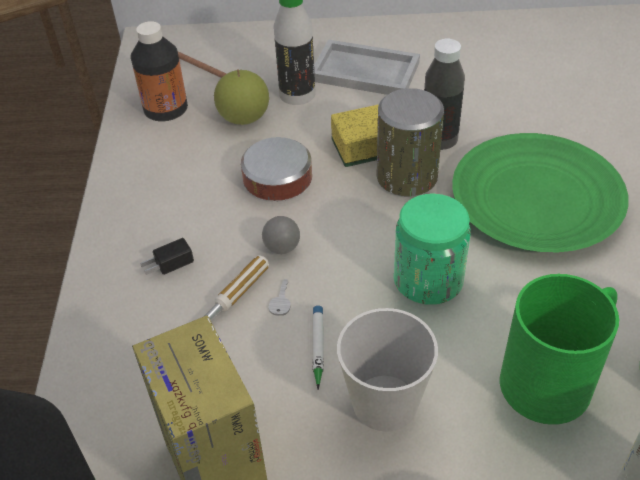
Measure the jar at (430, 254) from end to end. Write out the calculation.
Actual size ≈ 11.4 cm
Edge pixels: (426, 303), (436, 194)
Size in pixels = √((436 − 426)² + (303 − 194)²) = 109 px
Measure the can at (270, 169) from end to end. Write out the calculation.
Actual size ≈ 8.3 cm
Edge pixels: (241, 169), (311, 169)
Size in pixels = 311 − 241 = 70 px
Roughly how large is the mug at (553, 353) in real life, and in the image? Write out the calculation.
Actual size ≈ 14.1 cm
Edge pixels: (532, 420), (579, 277)
Size in pixels = √((579 − 532)² + (420 − 277)²) = 151 px
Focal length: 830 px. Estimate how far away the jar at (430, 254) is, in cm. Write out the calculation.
Depth = focal length × actual size / size in pixels = 830 × 11.4 / 109 = 86.8 cm
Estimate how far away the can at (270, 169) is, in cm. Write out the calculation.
Depth = focal length × actual size / size in pixels = 830 × 8.3 / 70 = 98.4 cm
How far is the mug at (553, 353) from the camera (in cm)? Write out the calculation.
Depth = focal length × actual size / size in pixels = 830 × 14.1 / 151 = 77.5 cm
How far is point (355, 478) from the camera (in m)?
0.743
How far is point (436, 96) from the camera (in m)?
0.984
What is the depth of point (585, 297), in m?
0.753
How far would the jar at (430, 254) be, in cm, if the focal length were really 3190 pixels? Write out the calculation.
Depth = focal length × actual size / size in pixels = 3190 × 11.4 / 109 = 333.6 cm
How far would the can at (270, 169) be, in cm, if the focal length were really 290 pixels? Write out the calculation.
Depth = focal length × actual size / size in pixels = 290 × 8.3 / 70 = 34.4 cm
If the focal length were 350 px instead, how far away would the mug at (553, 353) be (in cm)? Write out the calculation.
Depth = focal length × actual size / size in pixels = 350 × 14.1 / 151 = 32.7 cm
